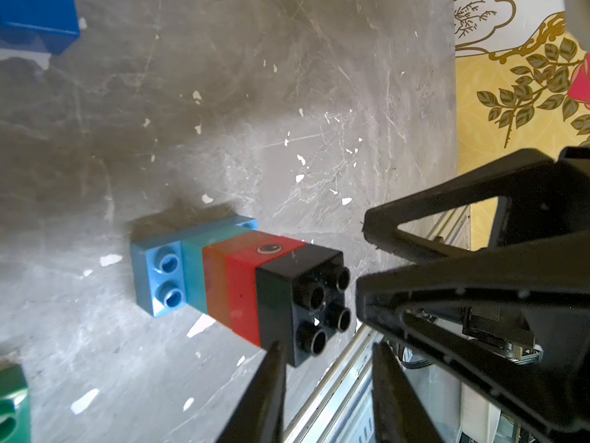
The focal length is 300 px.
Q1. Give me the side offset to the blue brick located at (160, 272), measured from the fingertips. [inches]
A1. 3.0 in left

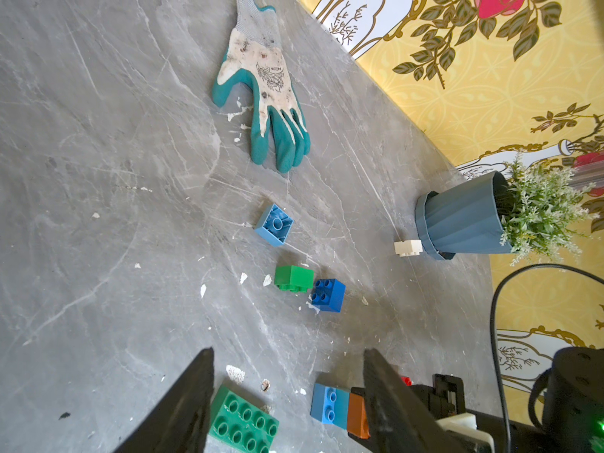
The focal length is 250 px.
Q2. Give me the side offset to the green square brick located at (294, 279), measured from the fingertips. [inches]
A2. 0.4 in right

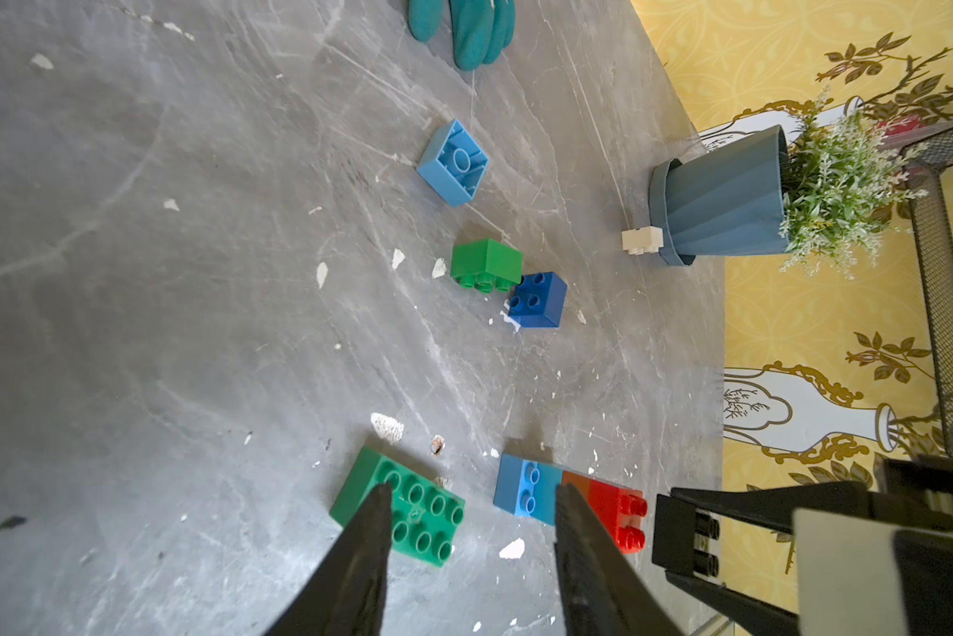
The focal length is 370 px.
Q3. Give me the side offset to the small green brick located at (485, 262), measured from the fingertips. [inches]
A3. 0.4 in right

